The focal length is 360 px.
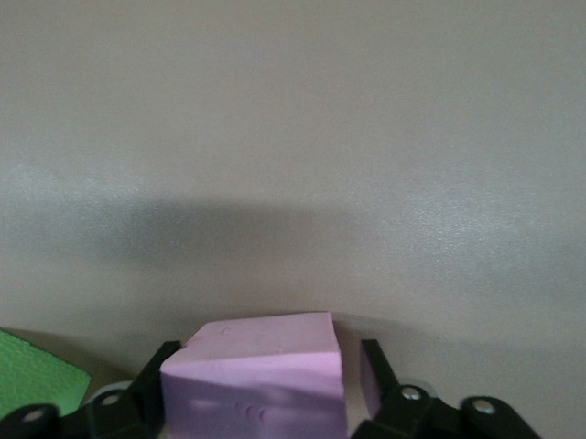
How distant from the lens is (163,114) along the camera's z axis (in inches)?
7.27

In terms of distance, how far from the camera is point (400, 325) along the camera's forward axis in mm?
176

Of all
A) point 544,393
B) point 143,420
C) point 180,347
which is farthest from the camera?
point 544,393

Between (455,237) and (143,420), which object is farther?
(455,237)

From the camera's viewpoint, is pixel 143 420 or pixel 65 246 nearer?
pixel 143 420

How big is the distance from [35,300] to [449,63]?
0.25 m

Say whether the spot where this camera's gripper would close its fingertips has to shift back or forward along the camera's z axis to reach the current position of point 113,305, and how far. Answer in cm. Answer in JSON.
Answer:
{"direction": "forward", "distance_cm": 2.1}

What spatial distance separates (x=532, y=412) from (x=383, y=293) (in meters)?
0.09

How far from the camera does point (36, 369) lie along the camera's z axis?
0.17 meters

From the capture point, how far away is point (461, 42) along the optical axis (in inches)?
6.95

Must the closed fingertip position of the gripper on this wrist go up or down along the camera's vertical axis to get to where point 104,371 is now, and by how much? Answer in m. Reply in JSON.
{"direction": "down", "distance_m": 0.020}

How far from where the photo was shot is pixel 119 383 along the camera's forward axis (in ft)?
0.57

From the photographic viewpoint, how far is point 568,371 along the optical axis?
0.561ft

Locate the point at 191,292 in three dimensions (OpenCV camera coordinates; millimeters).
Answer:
(-53, 37, 182)

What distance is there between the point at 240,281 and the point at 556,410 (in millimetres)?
167

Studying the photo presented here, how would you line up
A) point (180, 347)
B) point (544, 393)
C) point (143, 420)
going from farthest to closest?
point (544, 393) → point (180, 347) → point (143, 420)

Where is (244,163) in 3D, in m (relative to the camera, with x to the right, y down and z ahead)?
(-0.026, -0.030, 0.182)

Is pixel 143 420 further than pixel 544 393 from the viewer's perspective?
No

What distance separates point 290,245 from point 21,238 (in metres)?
0.14

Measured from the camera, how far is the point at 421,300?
0.18 metres

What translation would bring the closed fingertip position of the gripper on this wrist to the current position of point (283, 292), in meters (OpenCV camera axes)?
(0.005, -0.024, 0.016)

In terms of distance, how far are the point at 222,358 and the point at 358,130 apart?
0.12m

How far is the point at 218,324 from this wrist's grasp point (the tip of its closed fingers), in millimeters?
30

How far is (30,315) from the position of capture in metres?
0.19

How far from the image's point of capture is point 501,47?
6.90 inches

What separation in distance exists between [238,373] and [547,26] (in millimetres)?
214

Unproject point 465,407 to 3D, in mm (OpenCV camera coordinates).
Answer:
(49, 53, 100)
